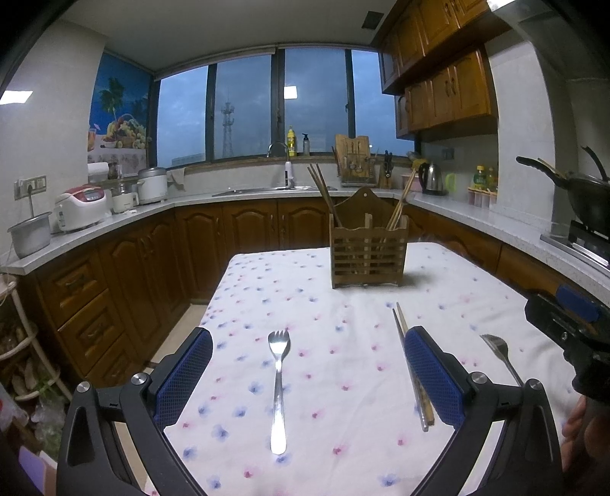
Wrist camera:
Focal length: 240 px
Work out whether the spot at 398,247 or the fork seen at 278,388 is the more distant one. the spot at 398,247
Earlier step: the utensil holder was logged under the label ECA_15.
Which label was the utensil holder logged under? ECA_15
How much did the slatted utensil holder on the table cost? I can't tell its price from the photo.
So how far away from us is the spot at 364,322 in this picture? 0.346 m
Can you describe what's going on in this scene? This is a kitchen with a cloth-covered table in the foreground, holding a fork, chopsticks, another metal utensil and a slatted utensil holder. Wooden cabinets and a pale countertop curve around the room beneath a row of windows. Gripper jaws with blue pads reach in from the bottom of the view.
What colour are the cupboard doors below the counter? They are brown.
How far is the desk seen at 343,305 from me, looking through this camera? 0.394 m
